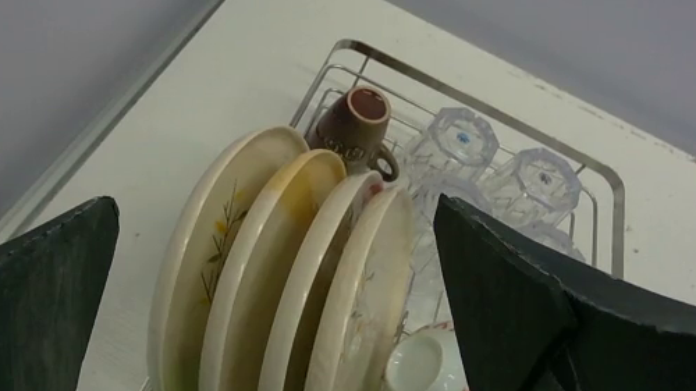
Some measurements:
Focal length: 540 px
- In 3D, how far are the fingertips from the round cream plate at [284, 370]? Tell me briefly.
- My estimate: 0.144 m.
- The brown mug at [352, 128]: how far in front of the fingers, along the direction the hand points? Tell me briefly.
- Roughly 0.245 m ahead of the tips.
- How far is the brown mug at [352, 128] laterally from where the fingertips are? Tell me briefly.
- Around 0.055 m to the right.
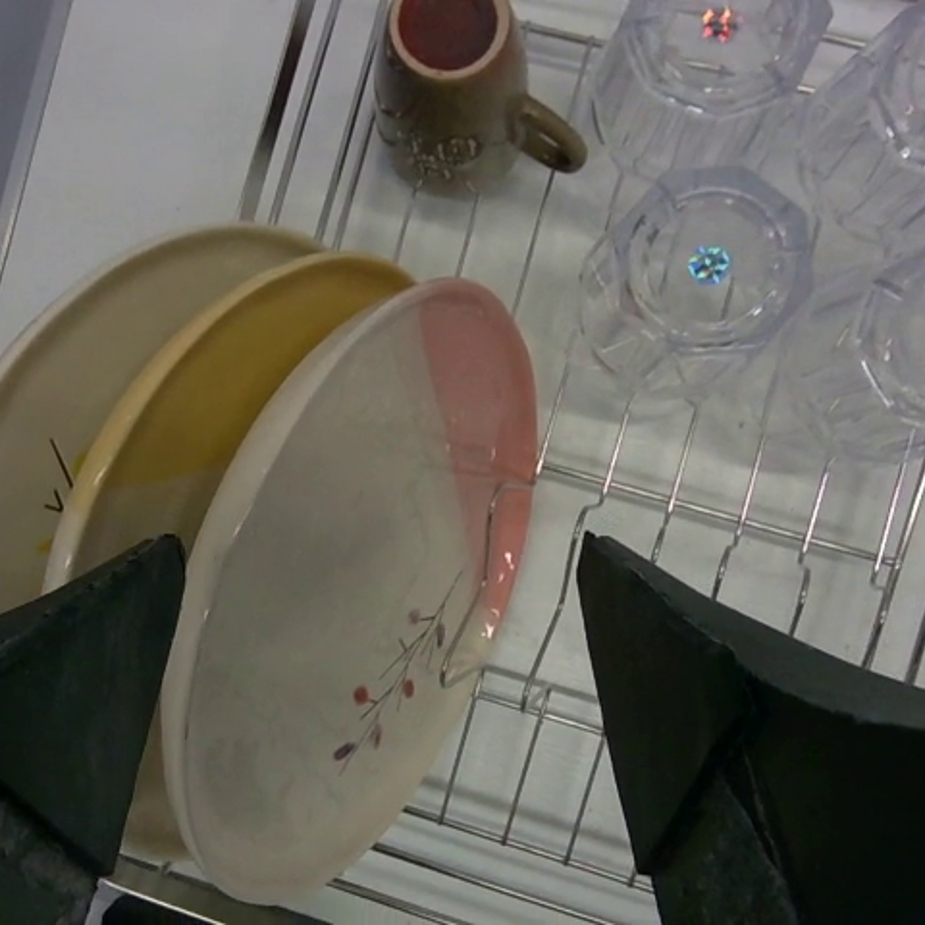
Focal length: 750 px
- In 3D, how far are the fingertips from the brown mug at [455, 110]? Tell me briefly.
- My estimate: 0.197 m.
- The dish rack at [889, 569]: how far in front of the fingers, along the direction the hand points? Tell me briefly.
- Roughly 0.115 m ahead of the tips.
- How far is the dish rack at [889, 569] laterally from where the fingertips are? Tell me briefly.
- Around 0.232 m to the right.
